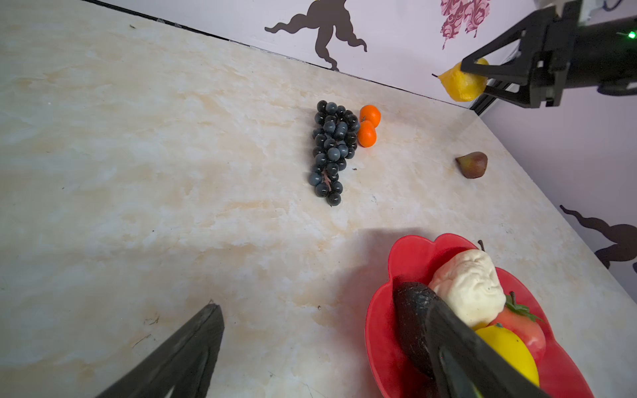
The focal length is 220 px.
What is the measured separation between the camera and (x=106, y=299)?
174mm

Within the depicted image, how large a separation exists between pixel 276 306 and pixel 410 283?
0.139 m

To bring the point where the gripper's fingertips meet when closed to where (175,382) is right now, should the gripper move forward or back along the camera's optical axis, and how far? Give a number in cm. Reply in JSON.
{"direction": "back", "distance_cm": 2.6}

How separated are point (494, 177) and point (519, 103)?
0.284 m

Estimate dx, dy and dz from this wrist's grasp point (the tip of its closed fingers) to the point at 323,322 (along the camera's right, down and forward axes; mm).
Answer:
(2, 72, 126)

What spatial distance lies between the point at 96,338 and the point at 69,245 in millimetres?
77

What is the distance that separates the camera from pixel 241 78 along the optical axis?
0.391 meters

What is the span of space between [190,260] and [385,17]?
60.8 centimetres

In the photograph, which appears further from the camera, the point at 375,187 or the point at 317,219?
the point at 375,187

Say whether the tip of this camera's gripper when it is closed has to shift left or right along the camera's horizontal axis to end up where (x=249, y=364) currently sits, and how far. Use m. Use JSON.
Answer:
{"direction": "left", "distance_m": 0.059}

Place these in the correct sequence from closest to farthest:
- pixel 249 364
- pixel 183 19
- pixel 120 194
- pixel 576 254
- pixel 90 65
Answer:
pixel 249 364, pixel 120 194, pixel 90 65, pixel 183 19, pixel 576 254

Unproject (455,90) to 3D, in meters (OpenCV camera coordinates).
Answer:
(0.187, -0.131, 0.310)

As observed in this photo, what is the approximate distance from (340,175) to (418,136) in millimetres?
269

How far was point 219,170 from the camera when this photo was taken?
273 millimetres

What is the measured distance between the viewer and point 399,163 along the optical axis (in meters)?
0.422

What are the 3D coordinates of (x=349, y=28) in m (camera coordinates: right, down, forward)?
(0.067, -0.356, 0.520)

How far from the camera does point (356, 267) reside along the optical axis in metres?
0.268

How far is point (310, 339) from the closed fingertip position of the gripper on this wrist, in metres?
0.139

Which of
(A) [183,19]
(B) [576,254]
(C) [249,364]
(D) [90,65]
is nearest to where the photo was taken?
(C) [249,364]

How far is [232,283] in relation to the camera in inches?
8.33

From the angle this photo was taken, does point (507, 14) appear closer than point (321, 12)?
No

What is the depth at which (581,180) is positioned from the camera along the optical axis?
56.9 centimetres

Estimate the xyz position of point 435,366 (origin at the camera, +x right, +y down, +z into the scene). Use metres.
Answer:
(0.046, 0.066, 0.089)

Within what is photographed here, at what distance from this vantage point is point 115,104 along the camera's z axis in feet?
0.890

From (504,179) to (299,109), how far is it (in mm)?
519

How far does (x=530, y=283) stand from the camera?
36.7cm

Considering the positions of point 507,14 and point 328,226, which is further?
point 507,14
